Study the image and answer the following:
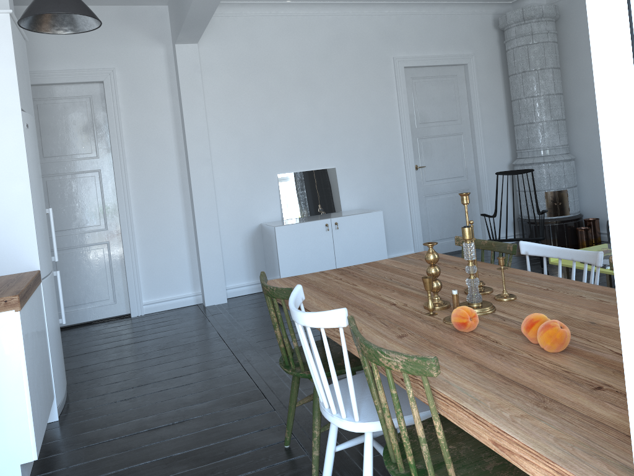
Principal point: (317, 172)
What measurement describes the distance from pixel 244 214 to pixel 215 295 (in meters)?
0.89

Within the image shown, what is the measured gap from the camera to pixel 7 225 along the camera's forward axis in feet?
10.1

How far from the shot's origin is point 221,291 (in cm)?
555

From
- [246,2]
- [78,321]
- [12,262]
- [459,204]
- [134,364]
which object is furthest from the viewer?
[459,204]

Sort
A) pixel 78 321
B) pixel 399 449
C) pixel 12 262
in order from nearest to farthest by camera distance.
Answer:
pixel 399 449 < pixel 12 262 < pixel 78 321

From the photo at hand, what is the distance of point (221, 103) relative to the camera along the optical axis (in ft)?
19.0

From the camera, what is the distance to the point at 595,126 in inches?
255

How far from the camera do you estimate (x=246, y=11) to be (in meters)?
5.91

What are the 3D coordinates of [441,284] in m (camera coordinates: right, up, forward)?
(0.47, -0.42, 2.06)

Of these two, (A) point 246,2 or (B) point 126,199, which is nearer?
(B) point 126,199

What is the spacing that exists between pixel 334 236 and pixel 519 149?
2833mm

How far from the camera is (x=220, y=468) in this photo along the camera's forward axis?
2.44 m

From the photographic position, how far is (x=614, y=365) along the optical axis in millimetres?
1381

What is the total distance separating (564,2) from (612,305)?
5.85 metres

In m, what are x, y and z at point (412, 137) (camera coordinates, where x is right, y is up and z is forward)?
(1.17, 0.43, 6.67)

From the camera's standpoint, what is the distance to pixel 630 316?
669 millimetres

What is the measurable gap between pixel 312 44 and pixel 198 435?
444 cm

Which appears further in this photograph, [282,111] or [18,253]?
[282,111]

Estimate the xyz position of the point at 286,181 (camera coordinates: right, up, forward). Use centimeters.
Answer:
(-33, -10, 602)

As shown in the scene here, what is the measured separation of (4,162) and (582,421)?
3086 millimetres

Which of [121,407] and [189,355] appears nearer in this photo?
[121,407]

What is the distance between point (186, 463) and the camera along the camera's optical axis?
2.53 meters

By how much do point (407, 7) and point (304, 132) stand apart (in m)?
2.03
